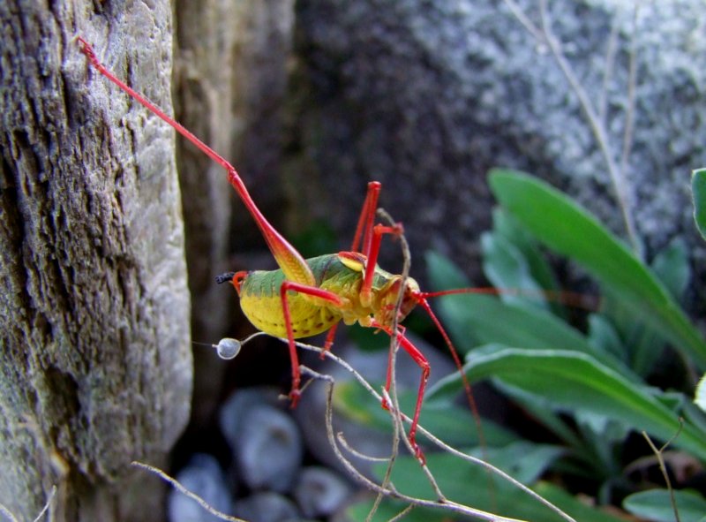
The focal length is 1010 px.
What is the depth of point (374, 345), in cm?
18.2
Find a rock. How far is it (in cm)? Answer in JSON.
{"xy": [262, 441], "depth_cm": 17.6}
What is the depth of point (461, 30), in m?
0.17
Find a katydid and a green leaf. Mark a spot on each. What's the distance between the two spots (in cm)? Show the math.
Katydid: pixel (320, 280), depth ≈ 11.5 cm
Green leaf: pixel (505, 320), depth ≈ 15.3 cm
Gap in the image plane ≈ 2.8 cm
Depth gap = 15.3 - 11.5 = 3.8 cm
Straight-line distance = √(gap in the image plane² + depth gap²) = √(2.8² + 3.8²) = 4.7 cm
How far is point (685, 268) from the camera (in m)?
0.16
